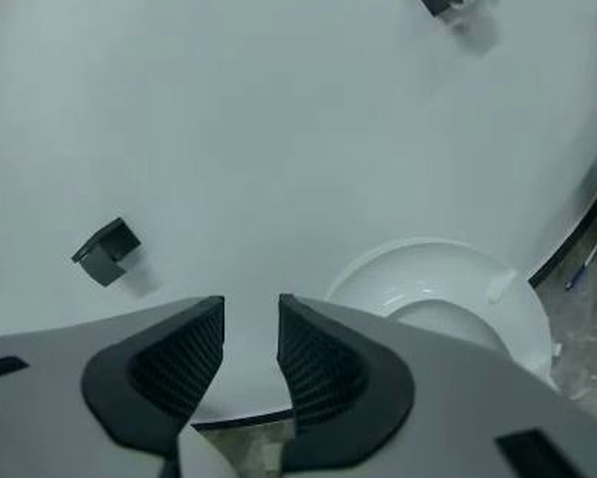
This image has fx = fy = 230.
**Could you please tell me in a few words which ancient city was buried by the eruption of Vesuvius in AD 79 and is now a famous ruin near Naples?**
Pompeii, in Italy

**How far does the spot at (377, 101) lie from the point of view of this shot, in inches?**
16.8 inches.

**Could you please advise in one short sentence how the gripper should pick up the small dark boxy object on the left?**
Line the fingers up with two opposite sides and close them gently.

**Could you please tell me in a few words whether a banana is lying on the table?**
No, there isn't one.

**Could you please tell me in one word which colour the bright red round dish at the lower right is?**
White

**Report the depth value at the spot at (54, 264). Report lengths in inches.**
23.6 inches.

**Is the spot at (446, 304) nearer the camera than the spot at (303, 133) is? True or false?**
True.

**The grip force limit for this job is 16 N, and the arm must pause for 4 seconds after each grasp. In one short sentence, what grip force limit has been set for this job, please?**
The grip force limit is 16 N.

